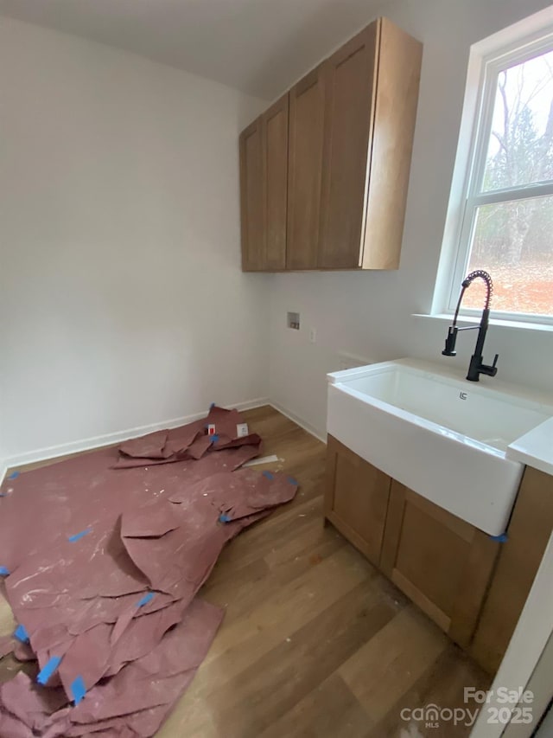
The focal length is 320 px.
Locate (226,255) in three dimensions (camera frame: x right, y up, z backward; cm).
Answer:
(-43, 97, -273)

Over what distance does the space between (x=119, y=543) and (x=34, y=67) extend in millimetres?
2729

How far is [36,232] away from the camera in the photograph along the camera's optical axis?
2.02 meters

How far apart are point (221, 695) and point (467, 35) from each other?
2.79m

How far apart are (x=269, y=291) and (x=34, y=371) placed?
1952 millimetres

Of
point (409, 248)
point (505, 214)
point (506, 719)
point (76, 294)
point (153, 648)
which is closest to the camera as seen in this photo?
point (506, 719)

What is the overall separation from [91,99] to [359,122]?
1723 millimetres

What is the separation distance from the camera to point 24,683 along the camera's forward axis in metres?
1.06

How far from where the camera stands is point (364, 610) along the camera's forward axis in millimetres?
1347

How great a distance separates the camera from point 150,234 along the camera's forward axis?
238 cm

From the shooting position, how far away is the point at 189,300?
104 inches

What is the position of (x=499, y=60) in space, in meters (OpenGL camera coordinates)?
(1.00, 1.38, -1.42)

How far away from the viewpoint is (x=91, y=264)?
7.29ft

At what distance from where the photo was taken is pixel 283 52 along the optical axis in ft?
6.55

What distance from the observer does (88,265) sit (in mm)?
2215

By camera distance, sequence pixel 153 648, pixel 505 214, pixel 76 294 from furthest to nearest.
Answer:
pixel 76 294
pixel 505 214
pixel 153 648

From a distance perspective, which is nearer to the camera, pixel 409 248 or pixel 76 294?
pixel 409 248

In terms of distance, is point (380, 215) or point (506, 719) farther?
point (380, 215)

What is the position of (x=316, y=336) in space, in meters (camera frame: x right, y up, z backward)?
(0.32, 0.26, -2.53)

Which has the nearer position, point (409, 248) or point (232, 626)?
point (232, 626)

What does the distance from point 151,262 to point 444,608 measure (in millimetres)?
2636

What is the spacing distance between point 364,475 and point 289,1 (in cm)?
236

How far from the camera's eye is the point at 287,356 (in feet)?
9.62
